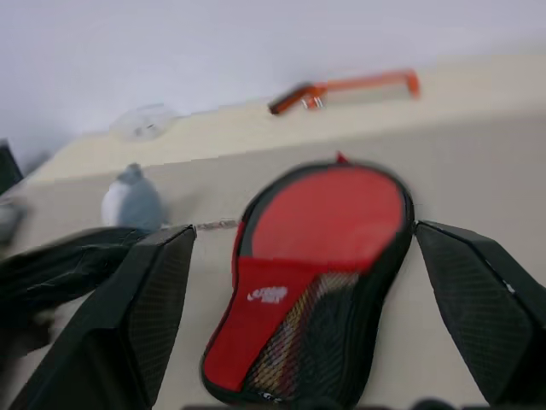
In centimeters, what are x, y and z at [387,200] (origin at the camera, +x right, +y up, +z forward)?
(11.1, 0.5, 31.4)

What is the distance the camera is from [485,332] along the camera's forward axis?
0.07 m

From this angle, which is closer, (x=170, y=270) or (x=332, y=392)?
(x=170, y=270)

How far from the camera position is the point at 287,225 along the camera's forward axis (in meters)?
0.34

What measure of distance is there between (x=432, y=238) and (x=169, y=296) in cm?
7.3

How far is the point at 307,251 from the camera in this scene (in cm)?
30.2

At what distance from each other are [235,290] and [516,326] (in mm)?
248

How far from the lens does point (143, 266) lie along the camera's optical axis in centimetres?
7.2

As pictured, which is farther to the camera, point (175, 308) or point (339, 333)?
point (339, 333)

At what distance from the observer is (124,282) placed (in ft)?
0.23

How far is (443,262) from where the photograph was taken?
8.9 cm

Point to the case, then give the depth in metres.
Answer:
[320,255], 0.292 metres

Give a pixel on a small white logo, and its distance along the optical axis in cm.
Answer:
(267, 295), 27.5 cm

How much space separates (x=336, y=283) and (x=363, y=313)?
3.4 centimetres

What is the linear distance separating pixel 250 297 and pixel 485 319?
0.732 feet

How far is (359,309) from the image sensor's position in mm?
236

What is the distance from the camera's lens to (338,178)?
0.36 metres

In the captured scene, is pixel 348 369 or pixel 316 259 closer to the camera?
pixel 348 369

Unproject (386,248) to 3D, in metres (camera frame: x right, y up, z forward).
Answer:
(0.097, -0.035, 0.274)
